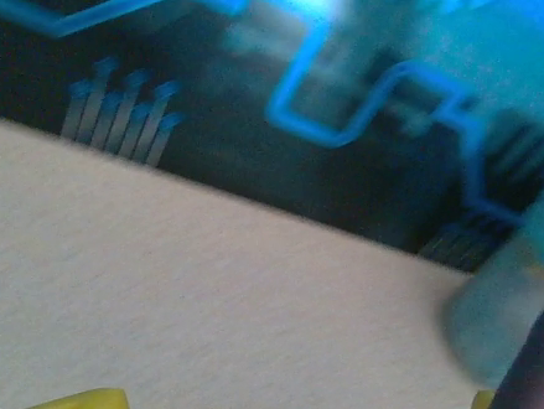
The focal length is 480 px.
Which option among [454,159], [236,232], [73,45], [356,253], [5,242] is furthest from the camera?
[356,253]

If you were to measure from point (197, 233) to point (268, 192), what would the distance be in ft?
0.475

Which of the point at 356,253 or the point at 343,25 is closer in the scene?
the point at 343,25

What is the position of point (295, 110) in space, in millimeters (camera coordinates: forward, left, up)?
(652, -32, 123)

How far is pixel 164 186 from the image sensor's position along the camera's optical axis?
2.214 ft

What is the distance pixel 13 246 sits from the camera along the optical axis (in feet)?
1.623

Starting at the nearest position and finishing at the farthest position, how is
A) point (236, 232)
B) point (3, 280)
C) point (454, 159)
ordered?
point (3, 280), point (236, 232), point (454, 159)

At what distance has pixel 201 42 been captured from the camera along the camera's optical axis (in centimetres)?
58.0

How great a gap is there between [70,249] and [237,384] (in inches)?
9.13

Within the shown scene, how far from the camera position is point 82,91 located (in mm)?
603

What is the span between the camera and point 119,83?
1.975ft

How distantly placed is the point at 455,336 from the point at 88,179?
56.6 cm

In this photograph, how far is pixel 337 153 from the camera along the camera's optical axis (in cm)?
70.2

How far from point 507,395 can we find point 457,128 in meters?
0.680

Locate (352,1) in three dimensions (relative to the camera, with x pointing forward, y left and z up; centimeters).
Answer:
(56.7, -9.3, 23.2)

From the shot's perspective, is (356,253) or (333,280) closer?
(333,280)

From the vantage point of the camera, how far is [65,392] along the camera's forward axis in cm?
41.4

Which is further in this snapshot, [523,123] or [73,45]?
[523,123]

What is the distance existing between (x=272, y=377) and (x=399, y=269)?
370 mm

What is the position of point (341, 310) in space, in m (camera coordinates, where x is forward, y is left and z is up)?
(0.666, -0.098, -0.149)

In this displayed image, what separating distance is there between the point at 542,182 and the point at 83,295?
71.1 centimetres

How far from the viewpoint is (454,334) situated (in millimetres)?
712

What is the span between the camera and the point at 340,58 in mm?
611
